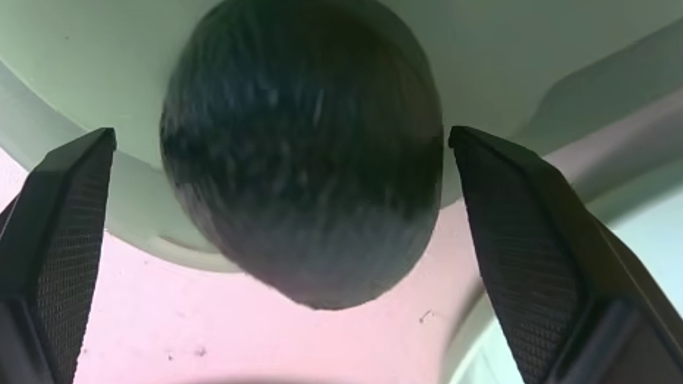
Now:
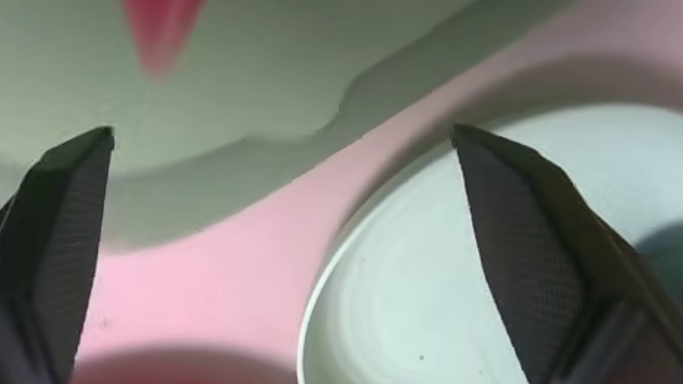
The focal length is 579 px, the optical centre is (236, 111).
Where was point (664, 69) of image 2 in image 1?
out of view
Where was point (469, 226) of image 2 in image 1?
hidden
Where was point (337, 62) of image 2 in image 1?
[536, 66]
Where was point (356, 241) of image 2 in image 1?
hidden
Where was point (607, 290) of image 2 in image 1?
on the gripper
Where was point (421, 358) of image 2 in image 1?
out of view
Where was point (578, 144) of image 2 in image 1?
out of view
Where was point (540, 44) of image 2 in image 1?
out of view
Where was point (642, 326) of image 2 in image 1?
on the gripper
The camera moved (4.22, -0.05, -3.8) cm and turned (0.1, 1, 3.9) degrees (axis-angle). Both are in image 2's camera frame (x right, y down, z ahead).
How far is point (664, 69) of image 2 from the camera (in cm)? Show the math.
Same point in image 1: out of view, so can't triangulate
Depth ≈ 20.2 cm
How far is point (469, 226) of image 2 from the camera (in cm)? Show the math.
Same point in image 1: hidden, so can't triangulate
Depth ≈ 22.3 cm
